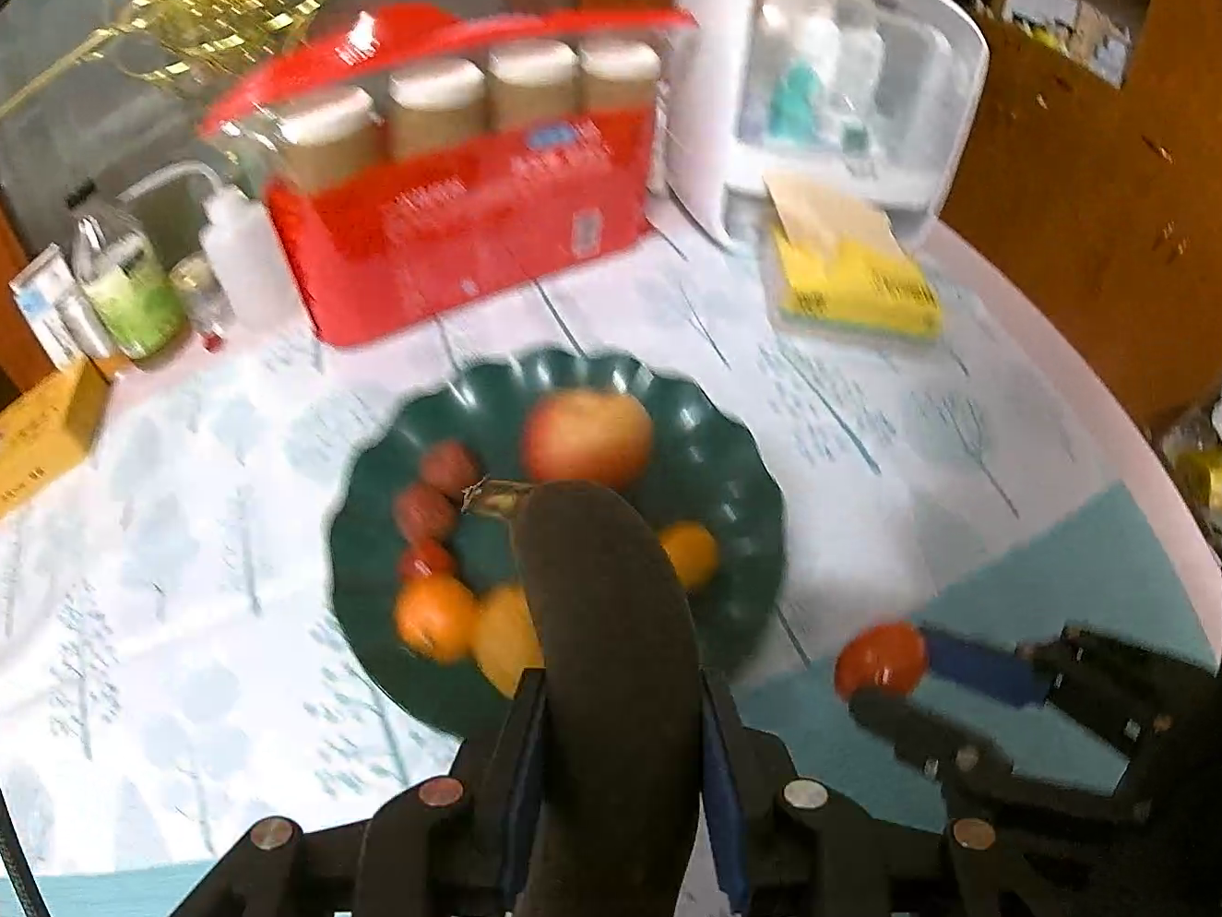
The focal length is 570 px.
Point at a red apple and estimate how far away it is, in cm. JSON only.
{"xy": [593, 435], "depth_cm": 26.5}
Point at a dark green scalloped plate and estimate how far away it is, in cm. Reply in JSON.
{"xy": [705, 473], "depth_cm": 31.8}
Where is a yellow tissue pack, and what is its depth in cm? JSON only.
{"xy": [838, 265], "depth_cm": 35.2}
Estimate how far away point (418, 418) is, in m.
0.32
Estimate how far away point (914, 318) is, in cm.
36.2
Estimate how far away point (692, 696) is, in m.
0.11
